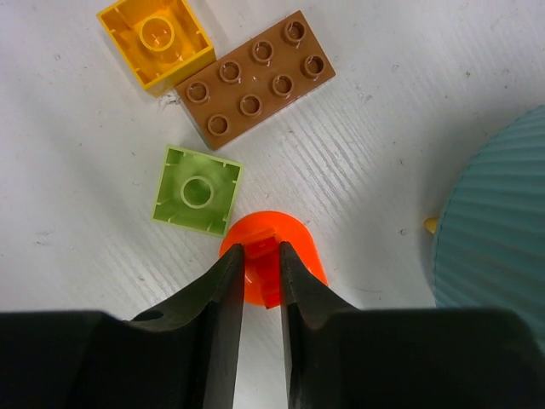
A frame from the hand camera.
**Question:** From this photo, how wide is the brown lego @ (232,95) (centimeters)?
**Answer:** 3.1 cm

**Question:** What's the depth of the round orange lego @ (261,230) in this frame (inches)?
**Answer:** 5.9 in

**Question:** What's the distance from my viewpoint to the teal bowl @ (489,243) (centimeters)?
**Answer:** 11.4 cm

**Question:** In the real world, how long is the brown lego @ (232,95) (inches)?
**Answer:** 2.5 in

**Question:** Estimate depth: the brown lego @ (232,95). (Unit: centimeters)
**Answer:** 14.3 cm

